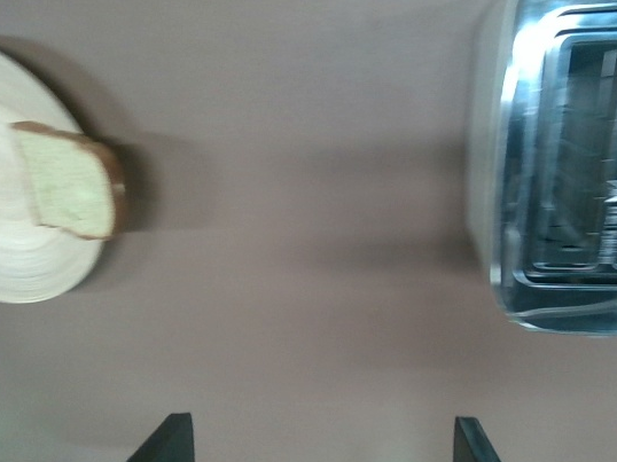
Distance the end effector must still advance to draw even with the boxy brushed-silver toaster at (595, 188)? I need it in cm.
13.8
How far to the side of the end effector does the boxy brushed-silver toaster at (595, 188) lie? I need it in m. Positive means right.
+0.170
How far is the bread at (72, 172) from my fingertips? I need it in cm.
43.9
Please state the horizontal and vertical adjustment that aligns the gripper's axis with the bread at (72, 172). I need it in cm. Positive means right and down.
-28.3, -12.2
